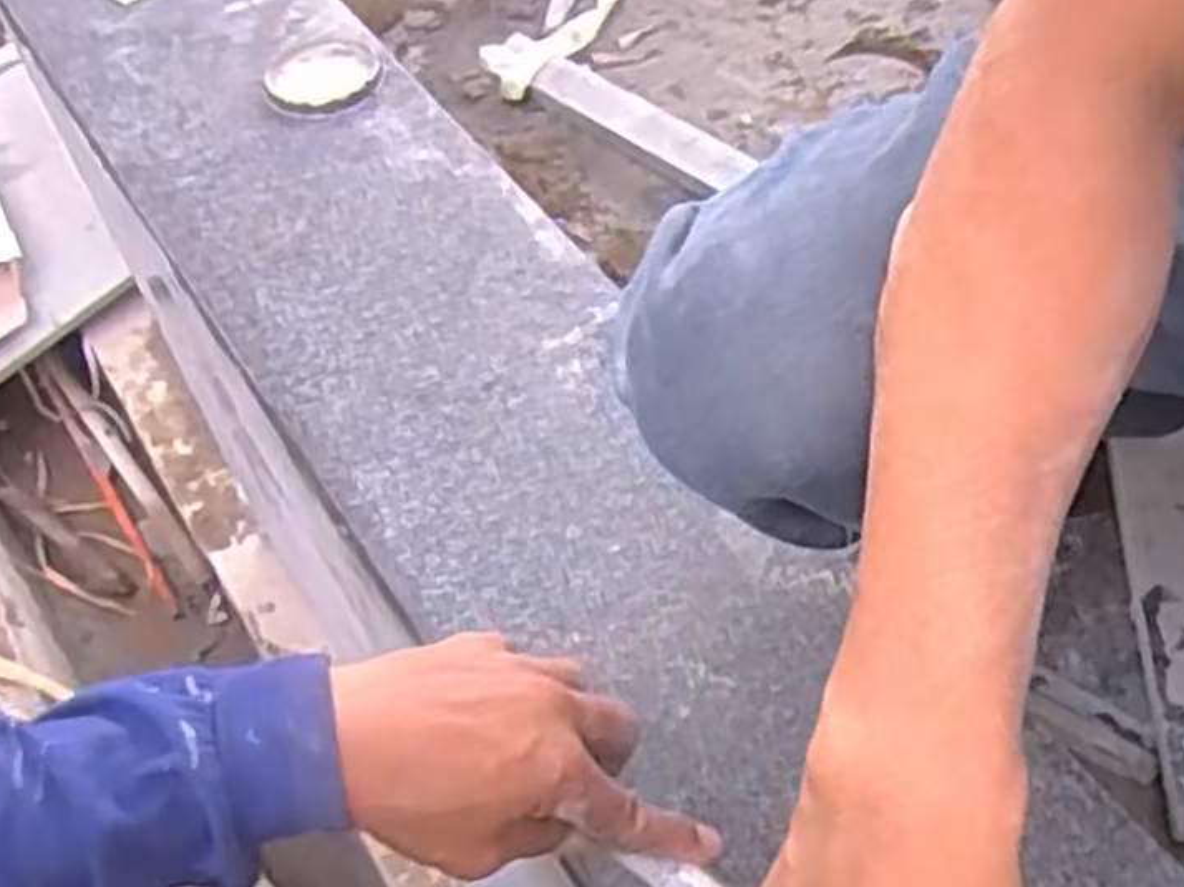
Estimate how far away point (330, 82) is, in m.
0.950
